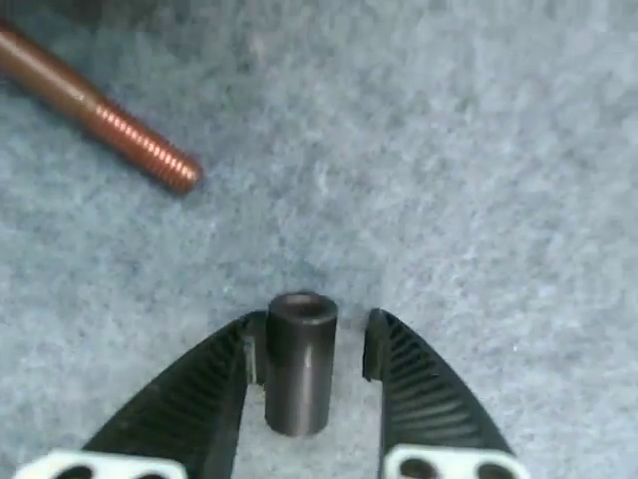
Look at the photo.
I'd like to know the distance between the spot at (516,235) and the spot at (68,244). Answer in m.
Close to 0.118 m.
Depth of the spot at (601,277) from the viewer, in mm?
The spot at (601,277) sits about 122 mm away.
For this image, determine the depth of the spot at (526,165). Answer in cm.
Maybe 11.3 cm.
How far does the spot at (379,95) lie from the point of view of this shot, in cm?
That's 10.7 cm.
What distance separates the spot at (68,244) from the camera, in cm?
Roughly 11.9 cm.
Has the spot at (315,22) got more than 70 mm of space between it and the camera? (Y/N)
Y
